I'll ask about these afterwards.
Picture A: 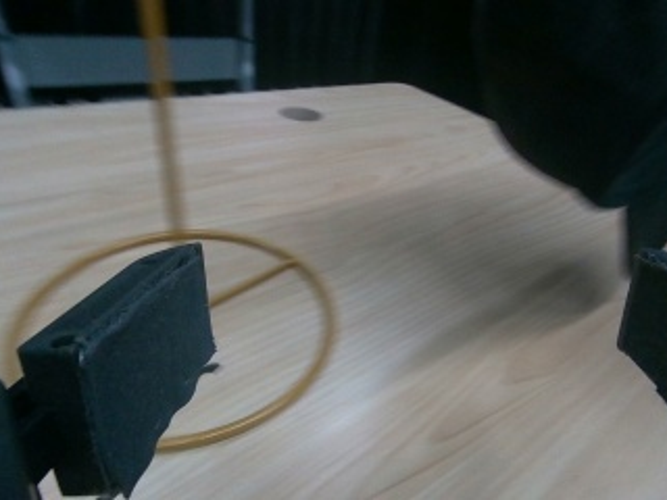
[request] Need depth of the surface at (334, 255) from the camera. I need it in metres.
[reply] 0.318
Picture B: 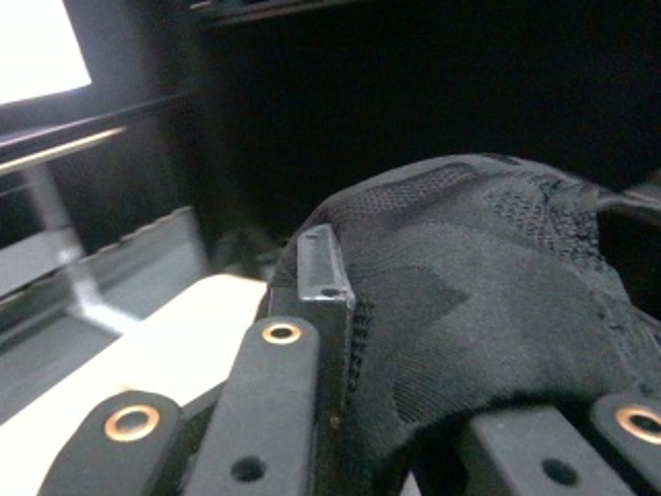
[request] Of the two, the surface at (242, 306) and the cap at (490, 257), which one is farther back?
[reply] surface at (242, 306)
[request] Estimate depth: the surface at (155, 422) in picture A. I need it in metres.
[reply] 0.075
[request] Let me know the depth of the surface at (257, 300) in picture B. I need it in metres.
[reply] 0.617
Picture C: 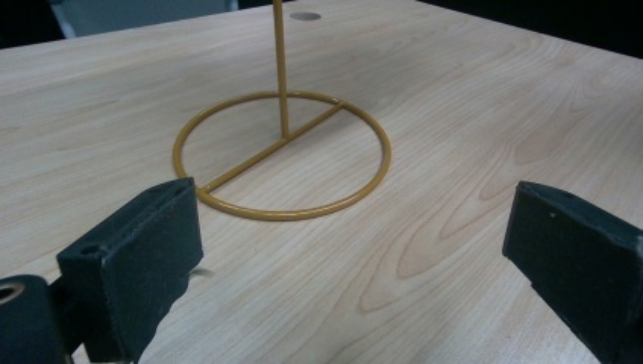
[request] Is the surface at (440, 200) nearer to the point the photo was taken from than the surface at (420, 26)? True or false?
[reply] true
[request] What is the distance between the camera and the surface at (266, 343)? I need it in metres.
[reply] 0.140
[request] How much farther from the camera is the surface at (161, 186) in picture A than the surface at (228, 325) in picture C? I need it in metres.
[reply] 0.223
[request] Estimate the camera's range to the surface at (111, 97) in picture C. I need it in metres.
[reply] 0.297
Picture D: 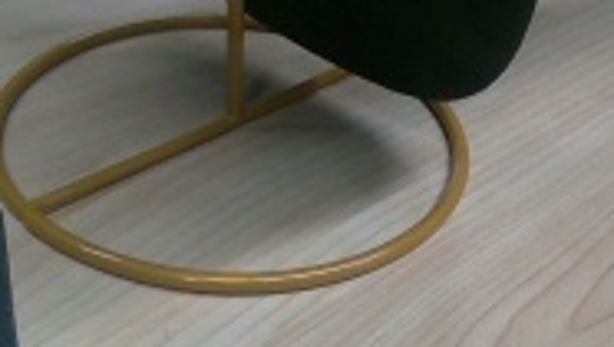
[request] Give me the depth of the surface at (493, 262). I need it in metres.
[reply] 0.206
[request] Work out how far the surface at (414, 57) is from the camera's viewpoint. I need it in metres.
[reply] 0.202
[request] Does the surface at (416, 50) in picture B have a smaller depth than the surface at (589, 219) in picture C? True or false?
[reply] false
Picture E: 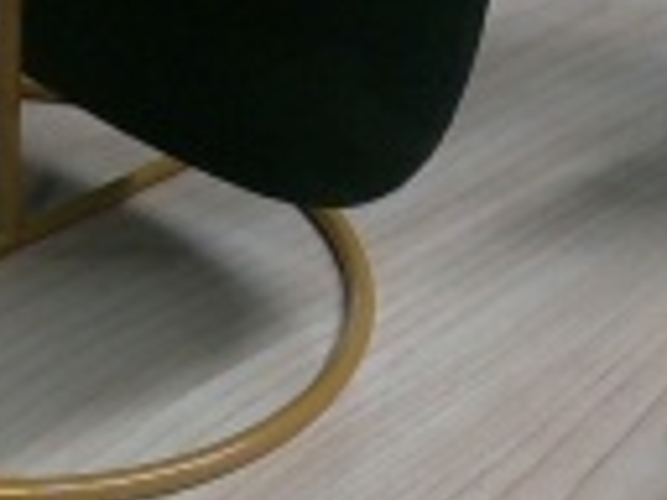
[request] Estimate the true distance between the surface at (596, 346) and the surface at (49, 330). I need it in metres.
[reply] 0.115
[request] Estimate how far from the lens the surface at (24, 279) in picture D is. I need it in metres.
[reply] 0.182
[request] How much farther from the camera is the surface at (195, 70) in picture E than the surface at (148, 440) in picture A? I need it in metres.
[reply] 0.133
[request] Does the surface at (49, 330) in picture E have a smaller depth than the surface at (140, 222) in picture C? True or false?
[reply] false
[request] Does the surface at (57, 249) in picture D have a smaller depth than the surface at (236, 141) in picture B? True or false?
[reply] true
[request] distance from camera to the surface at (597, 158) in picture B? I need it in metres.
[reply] 1.084
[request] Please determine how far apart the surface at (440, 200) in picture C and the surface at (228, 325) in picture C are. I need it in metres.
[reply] 0.146
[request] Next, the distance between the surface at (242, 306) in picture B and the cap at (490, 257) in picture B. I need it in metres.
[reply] 0.556
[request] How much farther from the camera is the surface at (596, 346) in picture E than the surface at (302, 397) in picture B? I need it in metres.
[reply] 0.195
